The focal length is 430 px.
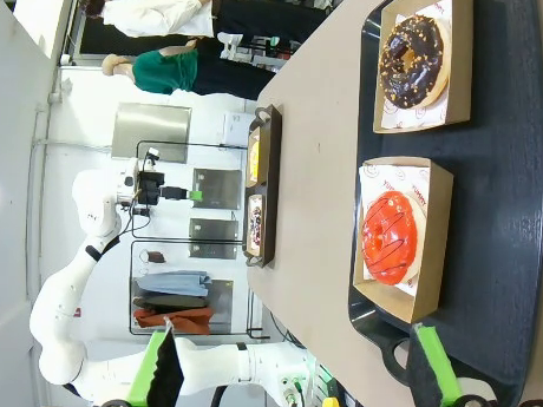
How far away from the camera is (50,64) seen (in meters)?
4.085

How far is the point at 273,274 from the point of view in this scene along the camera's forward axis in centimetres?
97.9

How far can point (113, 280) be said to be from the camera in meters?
4.317

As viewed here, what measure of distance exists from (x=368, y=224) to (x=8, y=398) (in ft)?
13.131

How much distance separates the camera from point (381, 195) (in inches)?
16.25

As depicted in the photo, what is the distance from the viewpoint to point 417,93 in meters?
0.363

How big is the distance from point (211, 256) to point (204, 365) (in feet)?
11.438

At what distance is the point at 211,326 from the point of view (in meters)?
4.446

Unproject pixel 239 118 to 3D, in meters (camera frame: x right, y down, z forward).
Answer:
(-0.351, -0.914, 4.542)

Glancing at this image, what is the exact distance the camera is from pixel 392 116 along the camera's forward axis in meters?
0.408

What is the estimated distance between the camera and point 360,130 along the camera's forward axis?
50.0 cm

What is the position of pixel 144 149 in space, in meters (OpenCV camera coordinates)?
(-1.359, -0.585, 4.438)

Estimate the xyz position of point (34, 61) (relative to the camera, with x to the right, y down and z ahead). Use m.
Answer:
(-2.343, -1.411, 3.643)

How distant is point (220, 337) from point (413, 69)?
443.3cm

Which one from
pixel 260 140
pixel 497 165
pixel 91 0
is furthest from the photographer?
pixel 91 0

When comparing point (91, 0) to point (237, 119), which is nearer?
point (91, 0)

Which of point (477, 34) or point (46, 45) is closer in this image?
point (477, 34)

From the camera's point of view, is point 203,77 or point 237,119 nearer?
point 203,77

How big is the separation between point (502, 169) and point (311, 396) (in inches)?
35.09

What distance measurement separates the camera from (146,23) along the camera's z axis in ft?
7.347

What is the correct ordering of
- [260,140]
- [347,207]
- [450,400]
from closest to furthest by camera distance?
[450,400]
[347,207]
[260,140]

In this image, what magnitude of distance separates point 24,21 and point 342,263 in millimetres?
4513

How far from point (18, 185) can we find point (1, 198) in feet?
1.350
